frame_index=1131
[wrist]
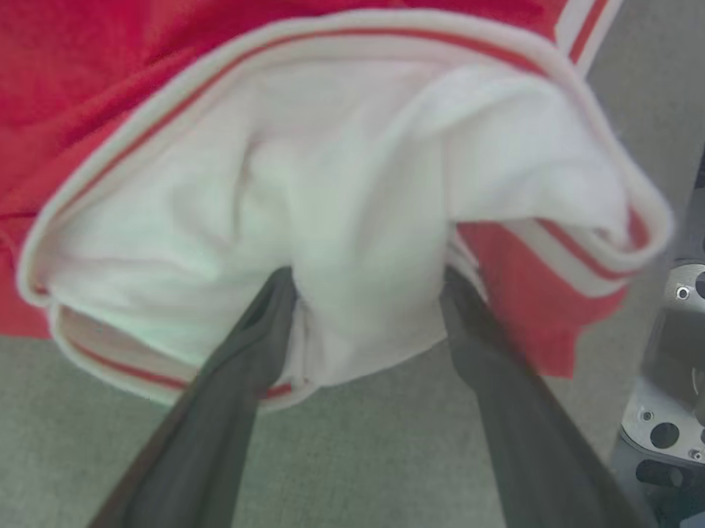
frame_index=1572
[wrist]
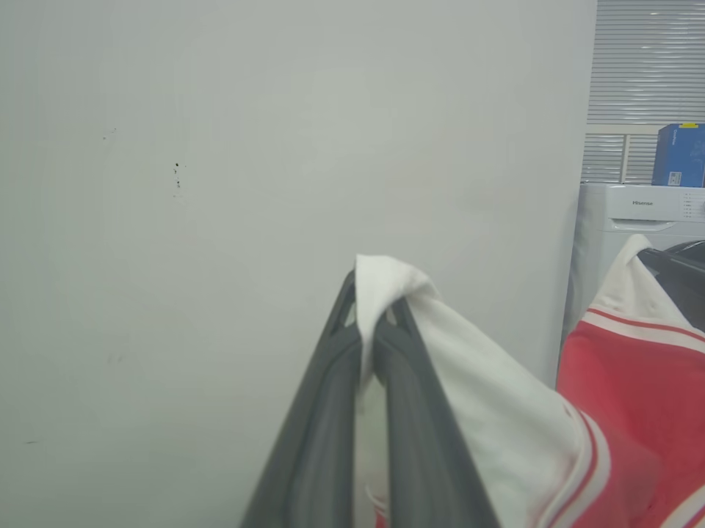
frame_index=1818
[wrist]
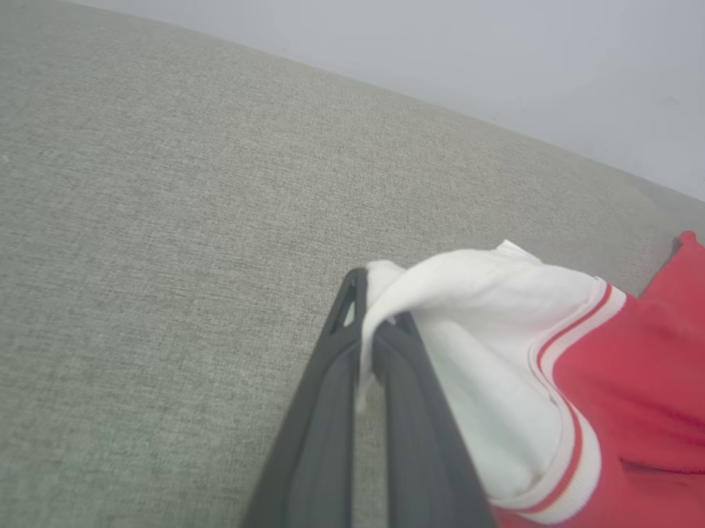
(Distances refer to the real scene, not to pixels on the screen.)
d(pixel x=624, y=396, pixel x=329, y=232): 0.181 m
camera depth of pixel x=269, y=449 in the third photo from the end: 0.111 m
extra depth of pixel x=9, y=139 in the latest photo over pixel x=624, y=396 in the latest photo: 0.030 m
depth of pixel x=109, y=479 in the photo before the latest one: 0.552 m
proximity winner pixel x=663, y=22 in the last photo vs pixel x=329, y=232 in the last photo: pixel x=329, y=232 in the last photo
